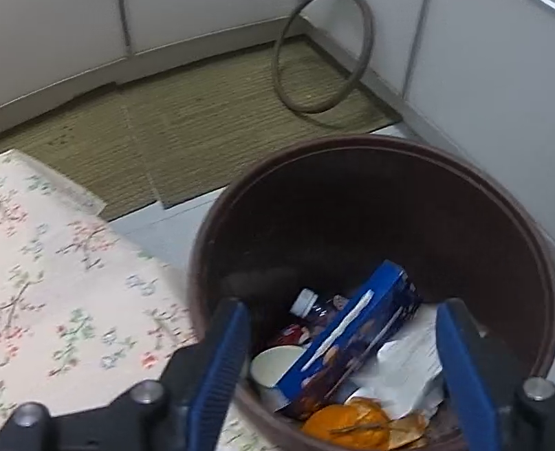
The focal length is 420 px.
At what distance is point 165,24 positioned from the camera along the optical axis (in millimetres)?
777

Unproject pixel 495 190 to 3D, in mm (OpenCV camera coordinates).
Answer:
(172, -27, 304)

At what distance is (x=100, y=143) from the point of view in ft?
2.474

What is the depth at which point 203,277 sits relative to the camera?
0.266 meters

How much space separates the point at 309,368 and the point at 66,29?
0.729 metres

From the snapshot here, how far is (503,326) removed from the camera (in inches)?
12.18

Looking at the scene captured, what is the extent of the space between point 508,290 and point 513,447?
0.927 feet

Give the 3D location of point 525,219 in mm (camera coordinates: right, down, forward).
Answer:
(188, -3, 285)

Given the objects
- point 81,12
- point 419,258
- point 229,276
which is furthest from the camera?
point 81,12

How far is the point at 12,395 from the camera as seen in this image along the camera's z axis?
0.235 metres

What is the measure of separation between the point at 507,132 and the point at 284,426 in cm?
49.9

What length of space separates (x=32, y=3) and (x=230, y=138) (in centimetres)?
46.8

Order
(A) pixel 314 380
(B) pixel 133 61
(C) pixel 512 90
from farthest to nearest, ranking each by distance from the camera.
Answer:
(B) pixel 133 61 > (C) pixel 512 90 > (A) pixel 314 380

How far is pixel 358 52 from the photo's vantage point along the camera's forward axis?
2.517ft

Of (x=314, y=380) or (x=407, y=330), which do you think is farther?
(x=407, y=330)

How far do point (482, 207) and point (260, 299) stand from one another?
0.222 m

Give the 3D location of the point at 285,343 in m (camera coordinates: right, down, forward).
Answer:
(0.007, 0.133, 0.466)

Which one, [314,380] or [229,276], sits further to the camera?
[314,380]

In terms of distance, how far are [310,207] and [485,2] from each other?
0.371 m

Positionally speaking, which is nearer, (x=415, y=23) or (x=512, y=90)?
(x=512, y=90)

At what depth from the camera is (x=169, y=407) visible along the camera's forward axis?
3.01 inches

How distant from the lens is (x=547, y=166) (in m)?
0.466

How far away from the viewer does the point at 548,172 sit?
470mm
